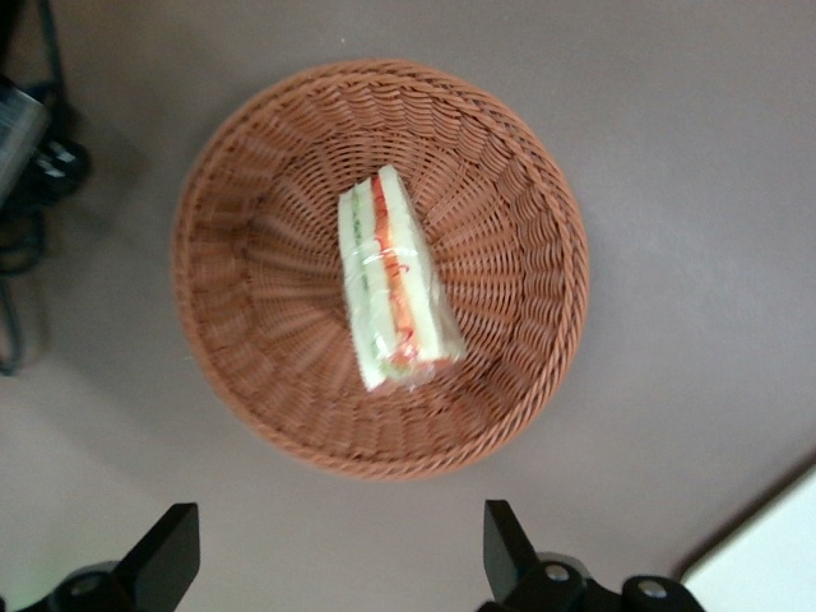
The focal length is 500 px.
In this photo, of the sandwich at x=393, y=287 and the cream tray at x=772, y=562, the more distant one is the cream tray.
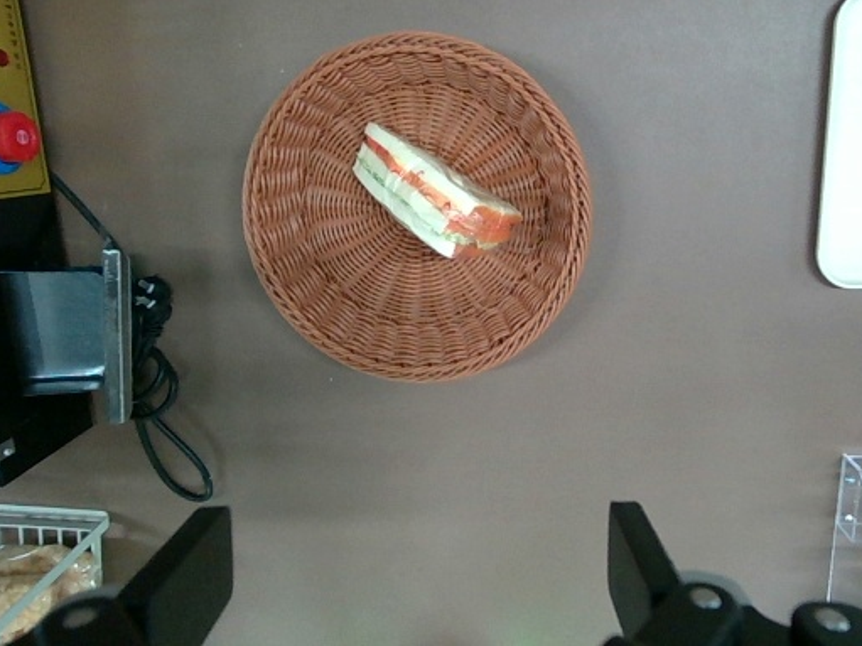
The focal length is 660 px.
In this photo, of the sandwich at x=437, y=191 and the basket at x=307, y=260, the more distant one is the basket.
